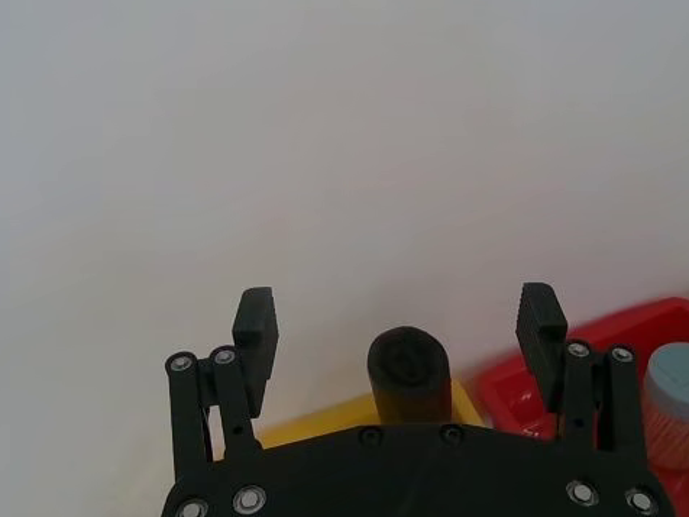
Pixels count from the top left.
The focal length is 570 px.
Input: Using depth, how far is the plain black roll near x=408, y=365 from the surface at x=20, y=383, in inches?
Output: About 8.1 in
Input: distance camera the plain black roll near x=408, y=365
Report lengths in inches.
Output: About 11.6 in
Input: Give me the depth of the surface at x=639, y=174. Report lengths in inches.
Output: About 13.8 in
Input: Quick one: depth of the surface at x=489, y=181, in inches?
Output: About 12.4 in
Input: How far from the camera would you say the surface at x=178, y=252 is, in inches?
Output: About 11.5 in
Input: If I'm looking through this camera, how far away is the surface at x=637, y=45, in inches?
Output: About 11.8 in
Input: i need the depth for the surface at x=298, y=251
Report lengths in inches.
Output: About 12.3 in
